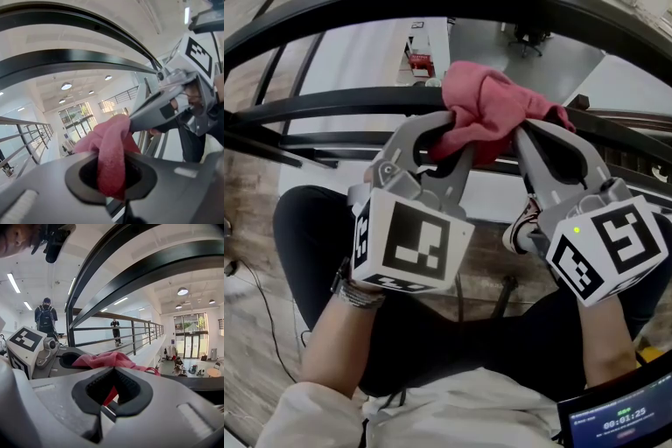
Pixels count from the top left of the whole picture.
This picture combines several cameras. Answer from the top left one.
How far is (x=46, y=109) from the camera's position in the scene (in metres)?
4.857

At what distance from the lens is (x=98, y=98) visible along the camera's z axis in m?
7.561

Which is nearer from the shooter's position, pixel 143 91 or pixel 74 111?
pixel 143 91

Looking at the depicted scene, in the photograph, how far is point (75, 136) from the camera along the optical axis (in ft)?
20.726

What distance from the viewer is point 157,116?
0.310 feet

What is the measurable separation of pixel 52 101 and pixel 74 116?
2.451 m

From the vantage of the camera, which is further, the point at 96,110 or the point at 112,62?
the point at 96,110

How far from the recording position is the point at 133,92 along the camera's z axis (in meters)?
5.447

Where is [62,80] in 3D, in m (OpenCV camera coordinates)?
(-3.025, -1.972, 3.747)

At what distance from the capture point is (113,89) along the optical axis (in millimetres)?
6407

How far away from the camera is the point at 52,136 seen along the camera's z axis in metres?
3.343

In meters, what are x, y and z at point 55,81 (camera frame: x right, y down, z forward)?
(-3.368, -1.859, 3.478)

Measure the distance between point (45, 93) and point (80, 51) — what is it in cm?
603.6

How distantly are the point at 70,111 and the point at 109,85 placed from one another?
4429 millimetres

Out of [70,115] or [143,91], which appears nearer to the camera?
[143,91]

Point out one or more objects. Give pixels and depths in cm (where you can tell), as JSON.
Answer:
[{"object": "cloth", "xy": [110, 154]}, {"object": "rail", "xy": [47, 64], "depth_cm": 6.9}]

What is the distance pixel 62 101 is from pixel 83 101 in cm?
226.9

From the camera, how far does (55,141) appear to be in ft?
9.045
